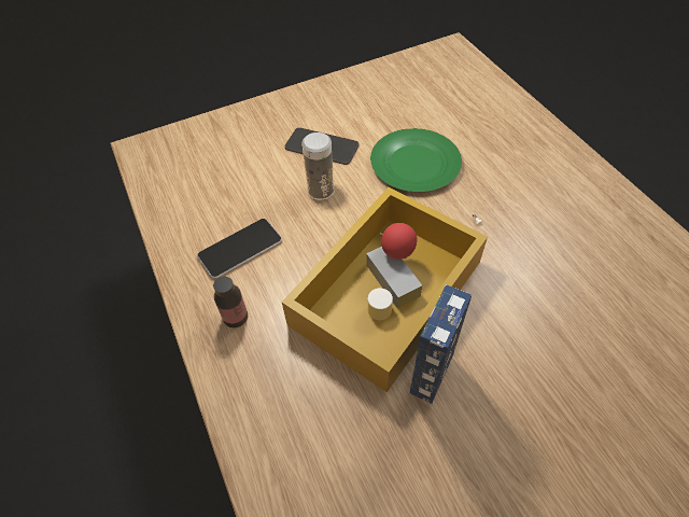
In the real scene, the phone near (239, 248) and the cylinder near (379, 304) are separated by 29.1 cm, point to point.
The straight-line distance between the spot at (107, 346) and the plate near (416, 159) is 117.4 cm.
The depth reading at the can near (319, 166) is 96.4 cm.
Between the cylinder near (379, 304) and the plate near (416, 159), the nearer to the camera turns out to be the cylinder.
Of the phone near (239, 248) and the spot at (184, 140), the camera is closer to the phone near (239, 248).
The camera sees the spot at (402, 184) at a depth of 104.6 cm.
